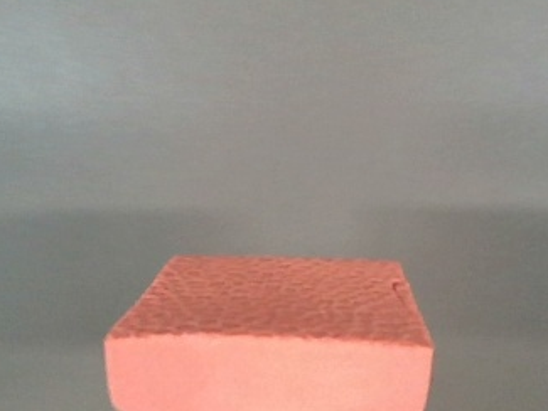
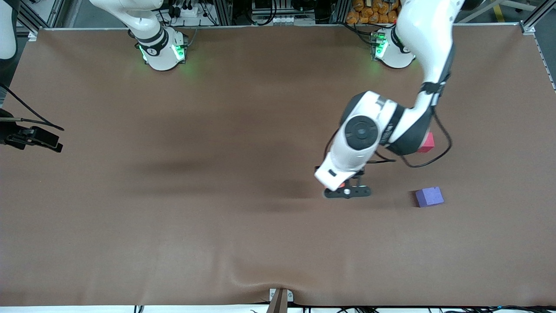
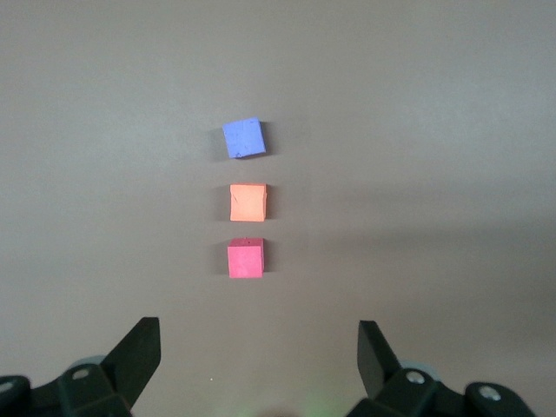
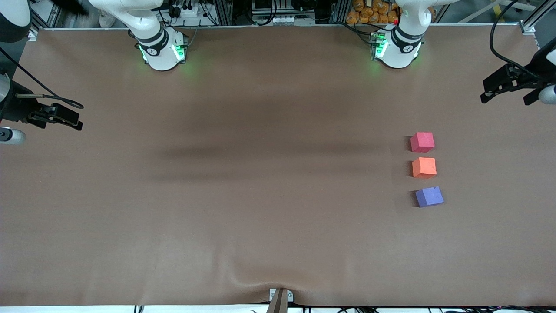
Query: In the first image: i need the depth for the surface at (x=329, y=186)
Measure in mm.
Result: 329mm.
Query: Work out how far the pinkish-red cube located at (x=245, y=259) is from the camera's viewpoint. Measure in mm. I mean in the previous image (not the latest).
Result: 608mm.
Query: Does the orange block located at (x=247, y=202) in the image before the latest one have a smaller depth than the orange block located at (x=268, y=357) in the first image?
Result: No.
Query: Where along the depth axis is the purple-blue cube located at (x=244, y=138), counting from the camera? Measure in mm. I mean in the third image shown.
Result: 572mm.
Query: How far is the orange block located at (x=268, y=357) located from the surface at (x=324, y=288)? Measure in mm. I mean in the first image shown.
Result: 33mm.
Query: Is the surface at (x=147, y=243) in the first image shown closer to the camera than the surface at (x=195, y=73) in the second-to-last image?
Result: Yes.
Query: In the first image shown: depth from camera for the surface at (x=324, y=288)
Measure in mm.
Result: 151mm.
